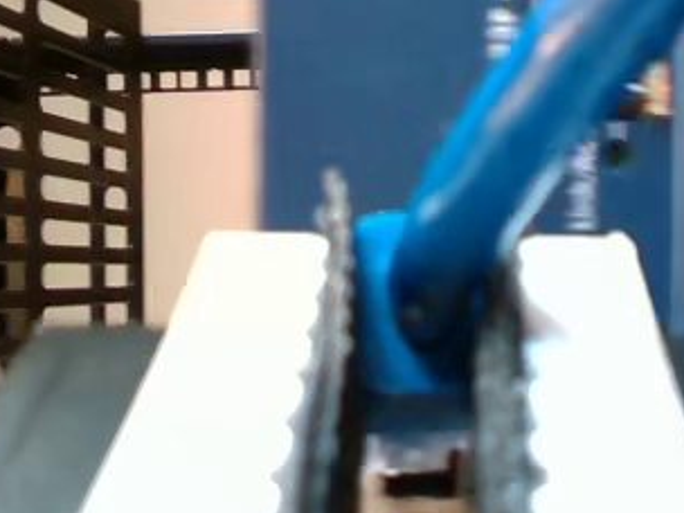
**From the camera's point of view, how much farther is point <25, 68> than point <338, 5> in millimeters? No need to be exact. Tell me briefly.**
From the camera, point <25, 68> is more distant than point <338, 5> by 357 mm.

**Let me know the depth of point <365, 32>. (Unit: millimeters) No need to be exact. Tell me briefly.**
In this image, the depth of point <365, 32> is roughly 124 mm.

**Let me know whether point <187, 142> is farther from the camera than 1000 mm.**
yes

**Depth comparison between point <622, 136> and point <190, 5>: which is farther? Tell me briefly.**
Given point <622, 136> and point <190, 5>, the farther one from the lens is point <190, 5>.

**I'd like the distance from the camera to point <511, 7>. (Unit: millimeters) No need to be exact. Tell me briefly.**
From the lens, point <511, 7> is about 122 mm away.

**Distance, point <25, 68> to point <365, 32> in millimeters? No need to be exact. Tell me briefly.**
The vector from point <25, 68> to point <365, 32> has a length of 377 mm.

